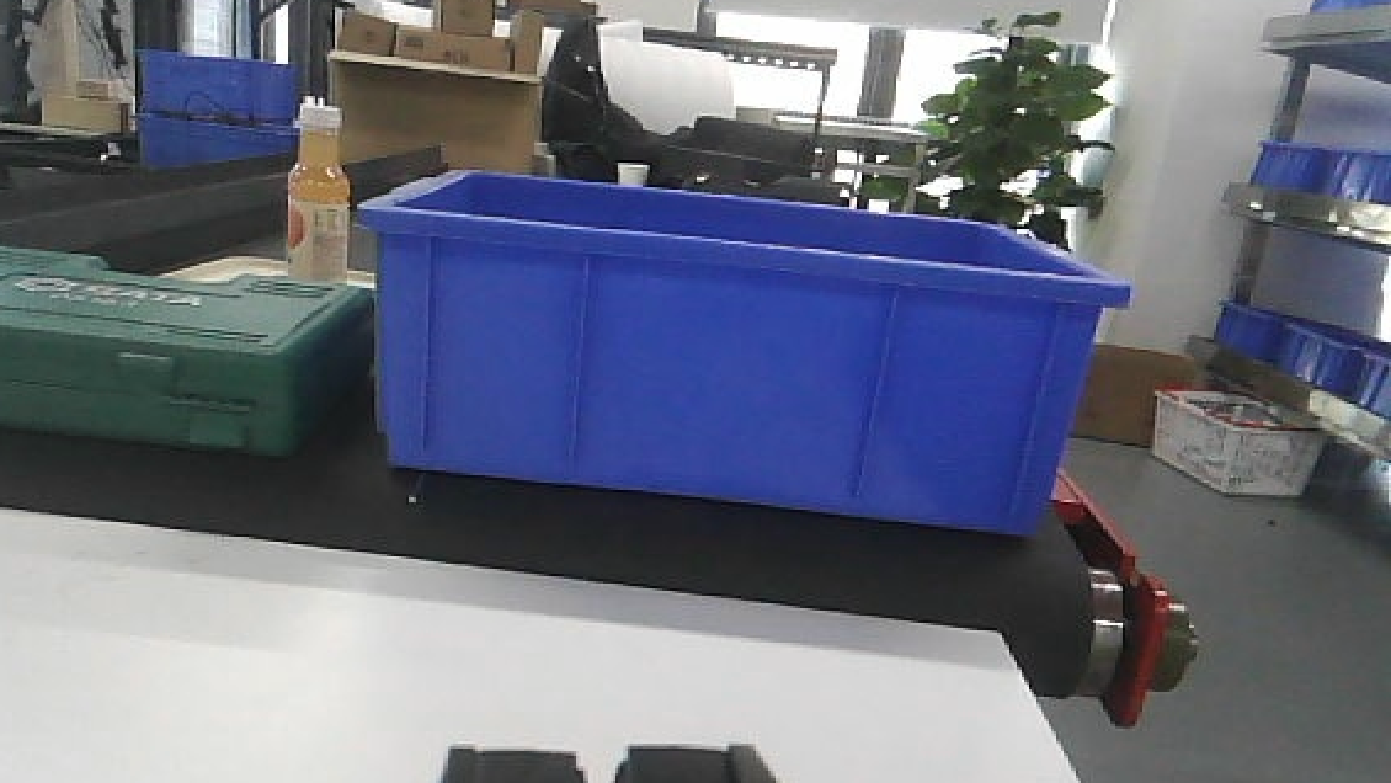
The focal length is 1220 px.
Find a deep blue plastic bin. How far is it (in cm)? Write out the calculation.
Pixel: (725, 360)
Edges: (377, 309), (1085, 386)
Size in the image = √((1085 − 377)² + (386 − 309)²) = 712 px
True size ≈ 45.2 cm
Depth = focal length × true size / size in the image = 1220 × 45.2 / 712 = 77.4 cm
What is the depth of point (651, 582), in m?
0.780
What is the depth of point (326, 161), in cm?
125.1
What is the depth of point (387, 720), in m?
0.597
